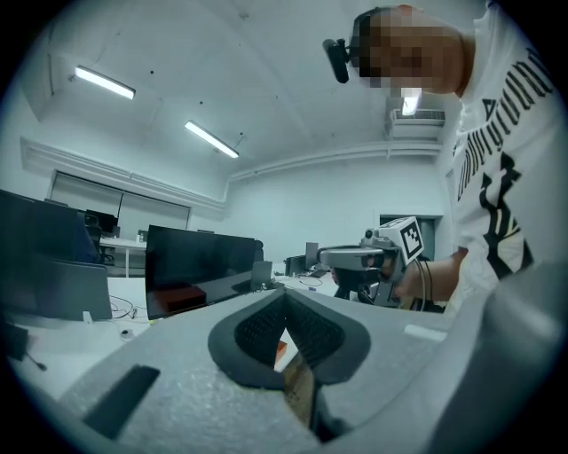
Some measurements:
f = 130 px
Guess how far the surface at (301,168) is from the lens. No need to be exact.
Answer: About 3.0 meters.
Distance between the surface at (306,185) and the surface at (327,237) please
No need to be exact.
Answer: About 1.2 meters.
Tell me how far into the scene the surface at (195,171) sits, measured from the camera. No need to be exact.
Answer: About 3.1 meters.
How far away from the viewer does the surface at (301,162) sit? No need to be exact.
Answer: About 2.7 meters.
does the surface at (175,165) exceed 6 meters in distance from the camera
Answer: No.
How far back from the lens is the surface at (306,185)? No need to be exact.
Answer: About 2.9 meters.
